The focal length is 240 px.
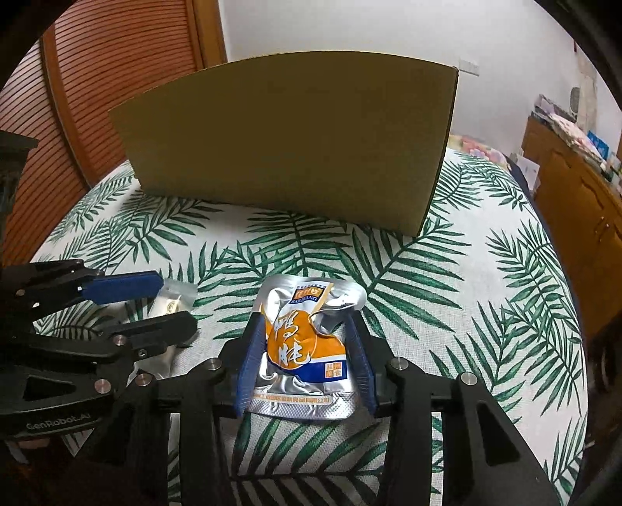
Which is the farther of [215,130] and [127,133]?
[127,133]

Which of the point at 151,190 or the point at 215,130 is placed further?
the point at 151,190

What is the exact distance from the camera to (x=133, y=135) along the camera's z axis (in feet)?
0.559

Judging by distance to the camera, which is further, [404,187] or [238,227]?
[238,227]

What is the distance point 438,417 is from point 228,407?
0.100 meters

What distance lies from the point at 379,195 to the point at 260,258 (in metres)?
0.091

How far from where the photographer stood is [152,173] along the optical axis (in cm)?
20.9

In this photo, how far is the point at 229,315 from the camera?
0.444ft

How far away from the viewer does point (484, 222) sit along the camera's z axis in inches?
6.82

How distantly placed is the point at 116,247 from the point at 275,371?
205 mm

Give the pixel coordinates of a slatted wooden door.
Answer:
(97, 78)

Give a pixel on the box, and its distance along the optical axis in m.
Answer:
(296, 144), 0.140 m

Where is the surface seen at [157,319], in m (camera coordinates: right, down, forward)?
(-0.075, 0.031, 0.102)

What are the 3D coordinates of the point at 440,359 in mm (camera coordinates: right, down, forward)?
(74, 55, 107)

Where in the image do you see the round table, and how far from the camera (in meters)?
[486, 296], 0.127 meters

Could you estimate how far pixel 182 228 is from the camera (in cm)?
19.2

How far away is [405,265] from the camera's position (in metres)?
0.150

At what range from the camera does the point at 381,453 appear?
0.080m

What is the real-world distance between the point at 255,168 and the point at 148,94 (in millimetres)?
118

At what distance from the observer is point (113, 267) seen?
6.64 inches
